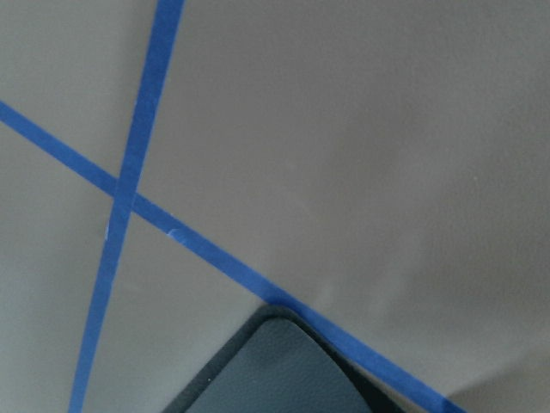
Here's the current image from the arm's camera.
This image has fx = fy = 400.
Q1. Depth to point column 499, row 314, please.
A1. about 128 millimeters

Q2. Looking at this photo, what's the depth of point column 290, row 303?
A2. about 161 millimeters

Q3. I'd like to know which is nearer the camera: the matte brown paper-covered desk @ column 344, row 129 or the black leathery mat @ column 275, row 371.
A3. the matte brown paper-covered desk

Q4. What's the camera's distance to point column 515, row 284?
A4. about 123 millimeters

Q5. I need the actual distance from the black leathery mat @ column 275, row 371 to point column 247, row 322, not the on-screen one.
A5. about 25 millimeters

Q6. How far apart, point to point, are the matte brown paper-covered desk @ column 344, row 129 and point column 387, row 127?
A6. about 13 millimeters

